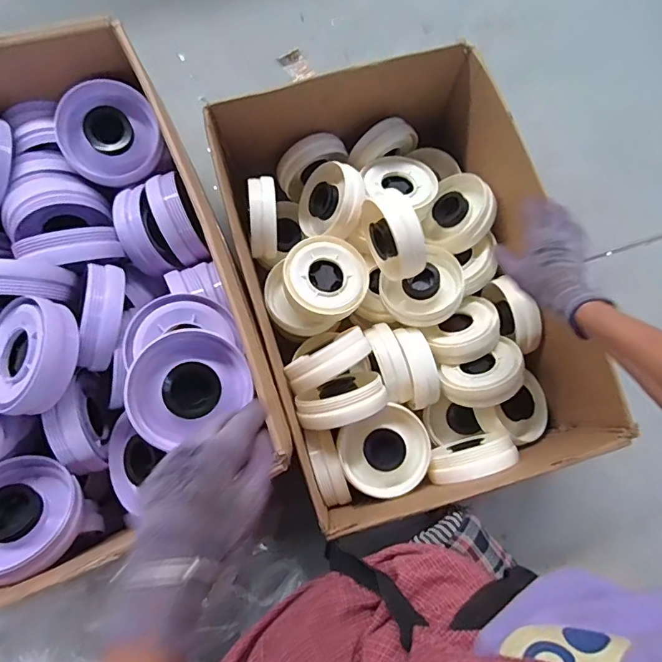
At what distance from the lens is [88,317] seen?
537 mm

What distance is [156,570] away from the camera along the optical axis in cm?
25.8

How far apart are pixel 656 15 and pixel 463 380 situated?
99.1cm

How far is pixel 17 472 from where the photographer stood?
1.816 ft

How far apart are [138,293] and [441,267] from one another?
1.533 feet

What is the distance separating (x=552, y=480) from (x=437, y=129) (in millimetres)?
652

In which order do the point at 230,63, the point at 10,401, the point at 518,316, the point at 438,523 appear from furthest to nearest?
1. the point at 230,63
2. the point at 518,316
3. the point at 438,523
4. the point at 10,401

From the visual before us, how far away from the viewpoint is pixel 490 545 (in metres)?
0.56

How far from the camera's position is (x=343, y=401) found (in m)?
0.67

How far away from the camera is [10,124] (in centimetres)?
63.2

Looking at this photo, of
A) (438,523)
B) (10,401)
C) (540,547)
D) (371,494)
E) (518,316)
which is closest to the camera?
(10,401)

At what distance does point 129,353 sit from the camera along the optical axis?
52.9cm

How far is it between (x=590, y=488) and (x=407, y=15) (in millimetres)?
1013

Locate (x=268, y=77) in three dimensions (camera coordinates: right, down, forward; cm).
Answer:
(-13.0, -52.4, 96.8)

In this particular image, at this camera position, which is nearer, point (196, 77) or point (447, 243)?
point (447, 243)

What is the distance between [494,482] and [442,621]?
0.749ft

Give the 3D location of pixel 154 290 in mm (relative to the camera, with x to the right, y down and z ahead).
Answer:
(-256, -59, 679)

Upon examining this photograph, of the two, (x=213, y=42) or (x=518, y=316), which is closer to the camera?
(x=518, y=316)

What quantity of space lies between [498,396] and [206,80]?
0.86 metres

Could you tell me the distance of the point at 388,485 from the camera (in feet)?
2.26

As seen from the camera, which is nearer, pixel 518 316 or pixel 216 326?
pixel 216 326

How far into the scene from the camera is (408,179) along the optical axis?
0.79 metres

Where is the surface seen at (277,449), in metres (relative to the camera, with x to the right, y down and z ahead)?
(-0.054, 0.119, 0.471)
